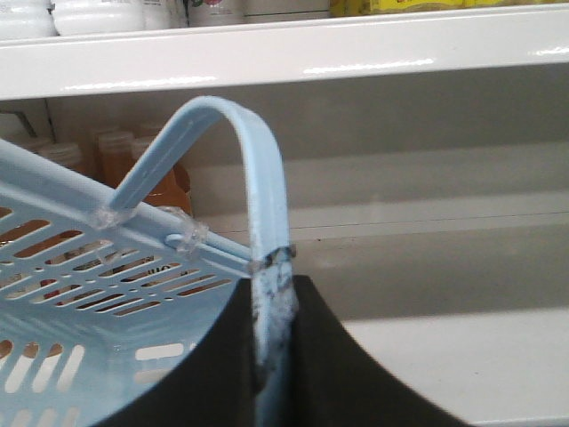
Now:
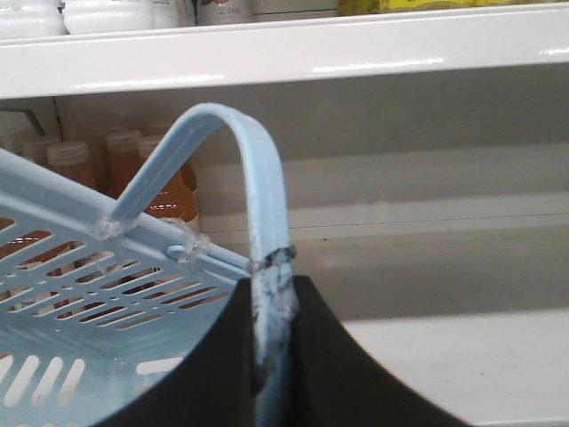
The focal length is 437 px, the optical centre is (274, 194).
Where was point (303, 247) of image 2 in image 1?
[300, 247]
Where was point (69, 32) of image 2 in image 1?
[60, 33]
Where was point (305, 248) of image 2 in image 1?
[300, 249]
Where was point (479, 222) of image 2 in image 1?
[473, 222]
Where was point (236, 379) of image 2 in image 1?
on the gripper
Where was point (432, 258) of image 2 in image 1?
[426, 258]
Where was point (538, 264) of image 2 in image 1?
[531, 263]
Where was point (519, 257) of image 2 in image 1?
[513, 256]
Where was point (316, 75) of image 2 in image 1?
[307, 76]
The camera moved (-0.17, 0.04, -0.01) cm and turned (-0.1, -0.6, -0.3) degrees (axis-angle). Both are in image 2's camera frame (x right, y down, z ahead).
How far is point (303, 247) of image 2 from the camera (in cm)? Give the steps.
Same point in image 1: (300, 247)
Lens distortion: small
Without the rotation = (300, 247) rotated by (0.1, 0.6, 0.3) degrees = (304, 246)
Disparity in x = 304 − 303 = 1 px, too small to triangulate
Depth by eye ≈ 61.4 cm
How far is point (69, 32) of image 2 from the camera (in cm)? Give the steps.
Same point in image 1: (60, 33)
Lens distortion: small
Without the rotation = (60, 33) rotated by (0.1, 0.6, 0.3) degrees = (66, 32)
Disparity in x = 66 − 69 = -3 px, too small to triangulate
Depth by eye ≈ 24.9 cm
